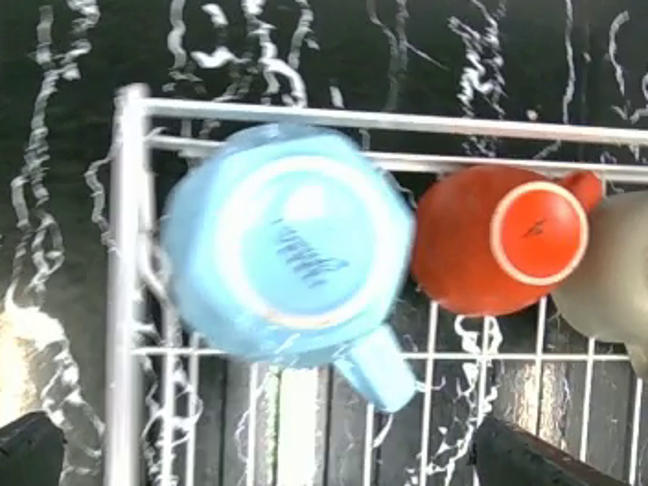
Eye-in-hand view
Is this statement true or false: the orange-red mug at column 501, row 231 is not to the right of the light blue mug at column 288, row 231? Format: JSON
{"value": "false"}
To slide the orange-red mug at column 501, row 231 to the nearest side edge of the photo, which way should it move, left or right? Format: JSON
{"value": "right"}
